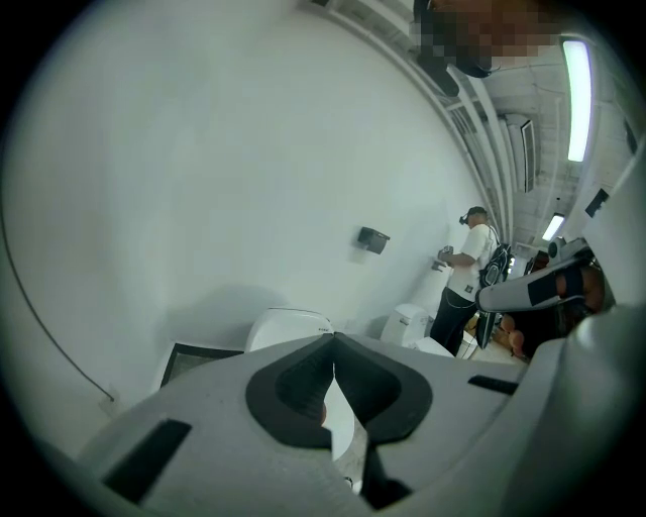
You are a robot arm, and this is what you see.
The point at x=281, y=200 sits 693 mm from the camera.
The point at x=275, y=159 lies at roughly 615 mm from the camera.
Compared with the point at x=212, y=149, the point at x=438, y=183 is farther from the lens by 681 mm.
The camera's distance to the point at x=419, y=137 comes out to 918 mm.
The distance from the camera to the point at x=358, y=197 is 867 mm.
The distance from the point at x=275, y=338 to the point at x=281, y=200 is 633 mm.
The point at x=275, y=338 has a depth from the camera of 586 mm.
